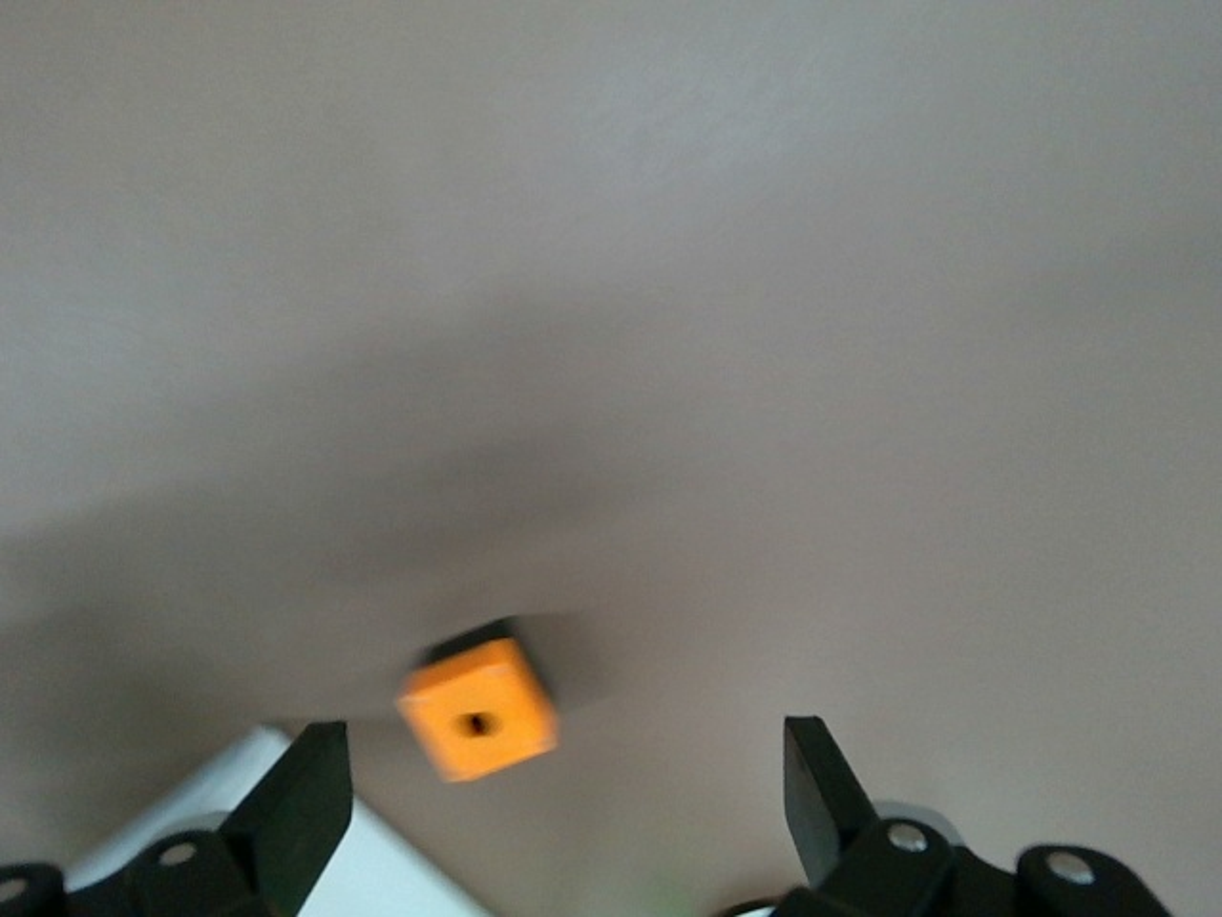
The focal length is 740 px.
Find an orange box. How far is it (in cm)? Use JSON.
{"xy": [478, 707], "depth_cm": 49.6}
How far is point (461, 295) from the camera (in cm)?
47.0
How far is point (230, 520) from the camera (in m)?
0.514
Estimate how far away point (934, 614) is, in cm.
55.7
